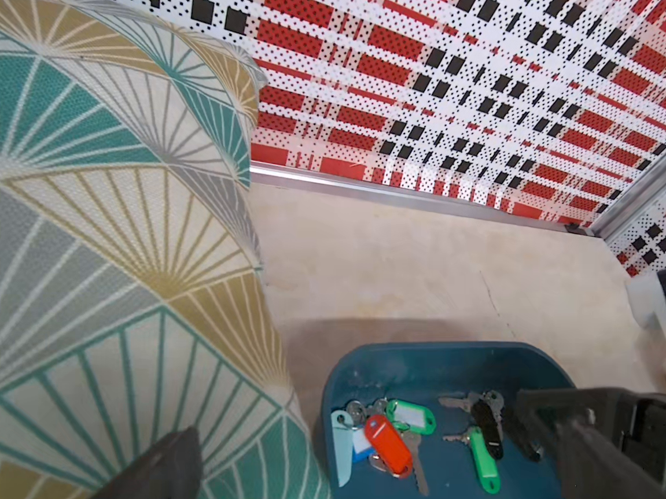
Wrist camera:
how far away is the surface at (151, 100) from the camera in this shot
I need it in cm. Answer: 24.8 cm
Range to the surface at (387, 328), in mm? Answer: 400 mm
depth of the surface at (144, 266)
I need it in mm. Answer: 185 mm
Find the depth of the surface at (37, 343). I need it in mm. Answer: 155 mm
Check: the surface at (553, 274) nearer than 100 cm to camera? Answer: Yes
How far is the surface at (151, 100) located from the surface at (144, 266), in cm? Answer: 11.4 cm
